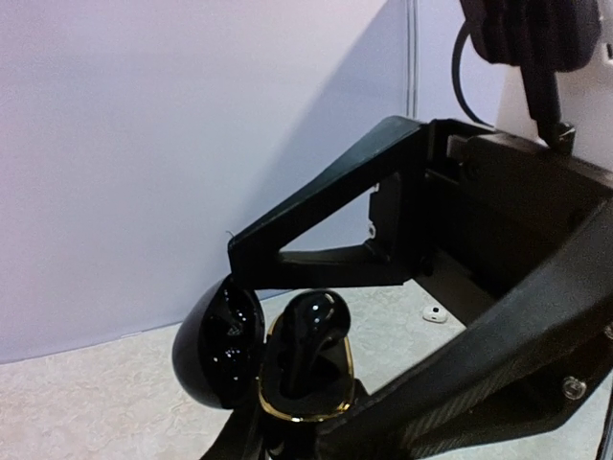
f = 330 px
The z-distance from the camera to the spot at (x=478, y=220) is 94 mm.
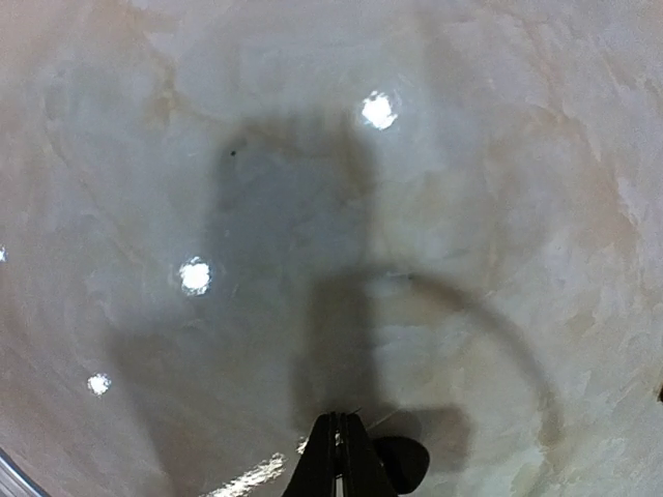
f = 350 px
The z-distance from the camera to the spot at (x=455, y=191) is 78 mm.
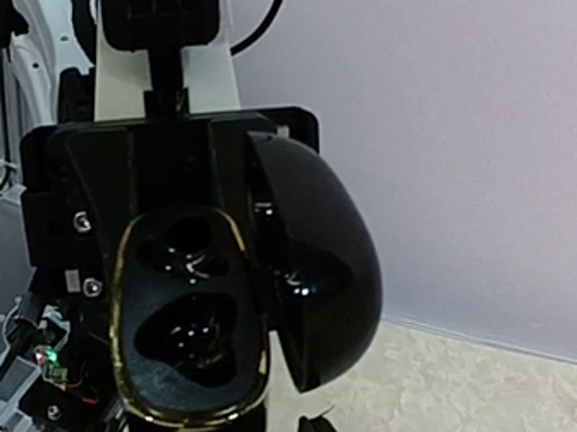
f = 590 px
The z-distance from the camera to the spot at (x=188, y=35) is 163 mm.
